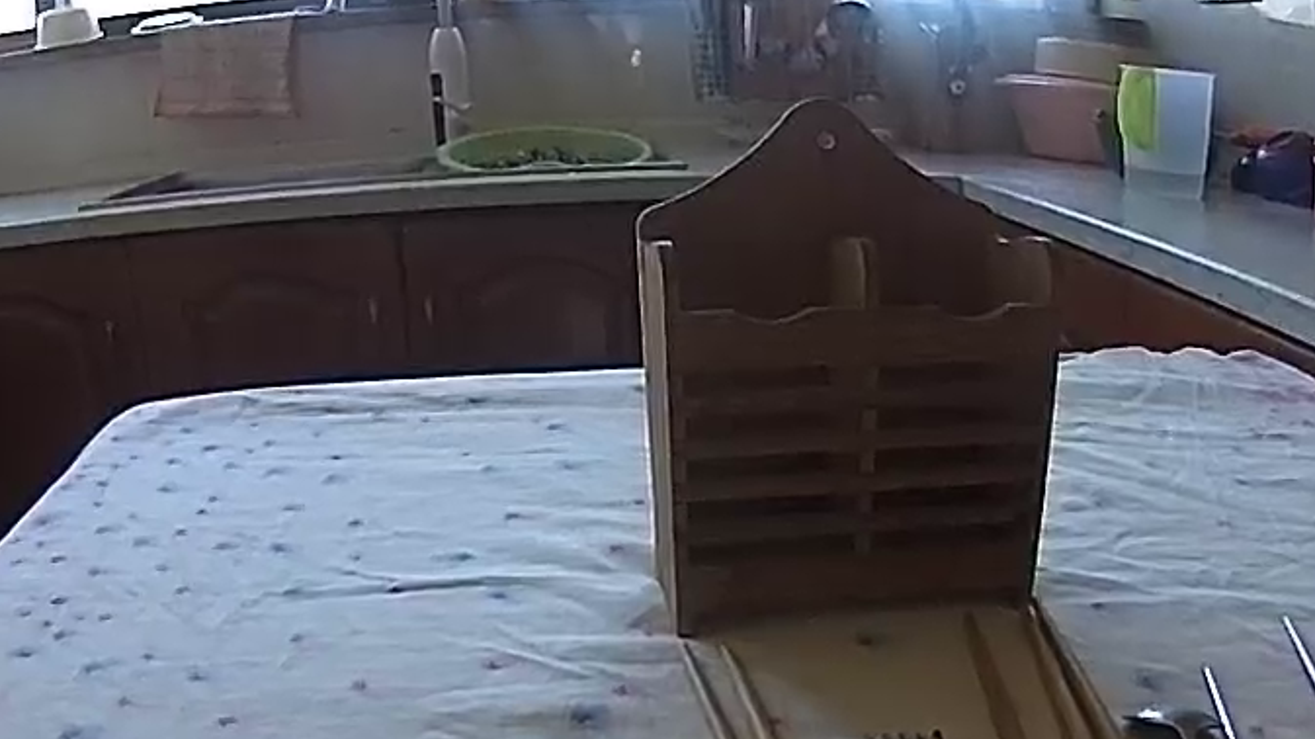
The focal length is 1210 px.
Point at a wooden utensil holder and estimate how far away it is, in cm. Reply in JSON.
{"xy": [843, 327], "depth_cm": 39.6}
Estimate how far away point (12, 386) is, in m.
1.51
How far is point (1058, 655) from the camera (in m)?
0.40
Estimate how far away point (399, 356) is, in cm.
151.8
